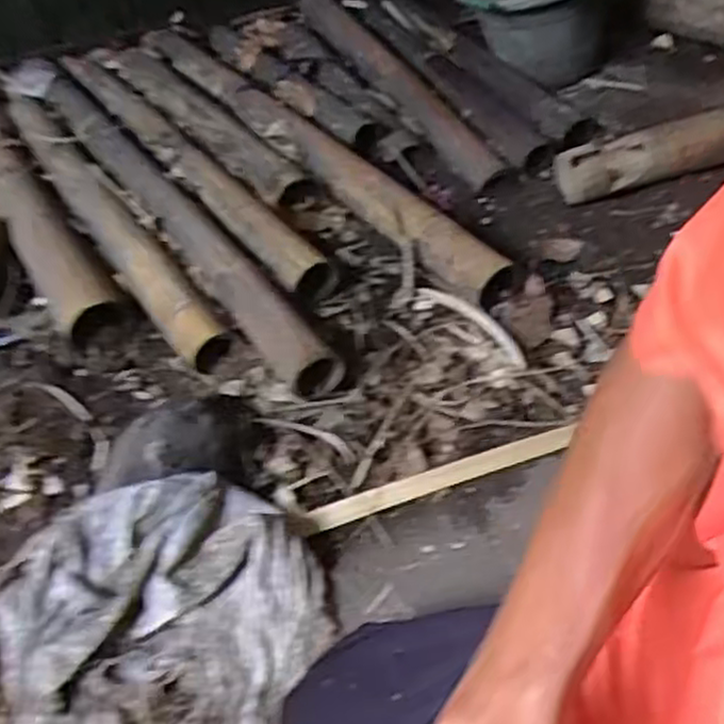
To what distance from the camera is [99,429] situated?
3.028 ft

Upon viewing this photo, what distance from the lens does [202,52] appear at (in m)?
1.411

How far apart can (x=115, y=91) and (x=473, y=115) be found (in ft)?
1.910

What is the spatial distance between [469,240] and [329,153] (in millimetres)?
294

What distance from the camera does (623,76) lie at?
53.66 inches

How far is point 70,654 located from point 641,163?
97.3 cm

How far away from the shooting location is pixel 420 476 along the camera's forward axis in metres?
0.828

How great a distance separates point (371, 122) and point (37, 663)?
2.840 ft

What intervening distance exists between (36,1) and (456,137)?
2.368 feet

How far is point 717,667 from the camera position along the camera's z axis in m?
0.372

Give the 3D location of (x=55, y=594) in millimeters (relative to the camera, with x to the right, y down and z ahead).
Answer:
(-270, 207, 756)

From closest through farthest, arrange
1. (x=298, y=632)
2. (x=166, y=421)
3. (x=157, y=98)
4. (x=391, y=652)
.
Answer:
(x=391, y=652) → (x=298, y=632) → (x=166, y=421) → (x=157, y=98)

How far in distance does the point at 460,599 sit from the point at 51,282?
648 millimetres

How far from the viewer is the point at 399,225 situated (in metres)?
1.061

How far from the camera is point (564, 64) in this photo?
1.366 metres

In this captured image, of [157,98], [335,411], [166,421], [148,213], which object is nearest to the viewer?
[166,421]

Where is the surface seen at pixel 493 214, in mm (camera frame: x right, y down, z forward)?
(198, -222, 1182)

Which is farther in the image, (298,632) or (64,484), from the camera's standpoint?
(64,484)

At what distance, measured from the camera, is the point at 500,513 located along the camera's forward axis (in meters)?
0.791

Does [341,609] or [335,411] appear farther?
[335,411]

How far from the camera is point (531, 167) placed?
1205 millimetres

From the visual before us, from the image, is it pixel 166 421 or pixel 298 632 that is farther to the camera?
pixel 166 421

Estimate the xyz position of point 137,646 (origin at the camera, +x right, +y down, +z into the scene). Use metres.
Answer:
(-0.194, 0.249, 0.737)
